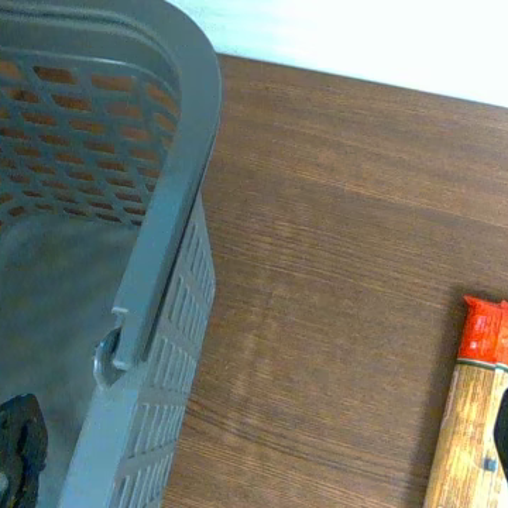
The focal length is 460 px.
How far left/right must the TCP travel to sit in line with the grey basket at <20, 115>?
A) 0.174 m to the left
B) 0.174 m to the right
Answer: A
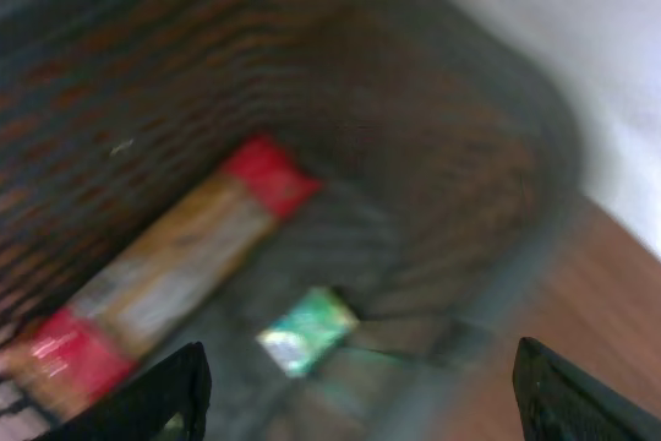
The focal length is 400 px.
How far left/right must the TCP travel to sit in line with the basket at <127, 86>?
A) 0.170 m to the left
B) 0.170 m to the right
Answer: A
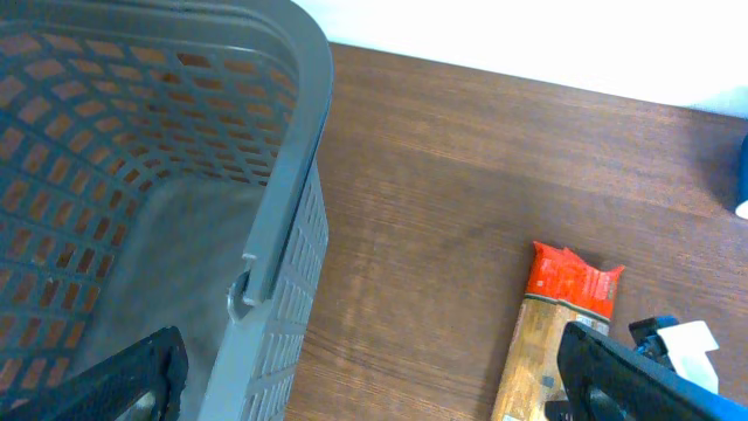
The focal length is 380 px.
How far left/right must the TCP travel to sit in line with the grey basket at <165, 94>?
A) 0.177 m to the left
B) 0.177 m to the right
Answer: A
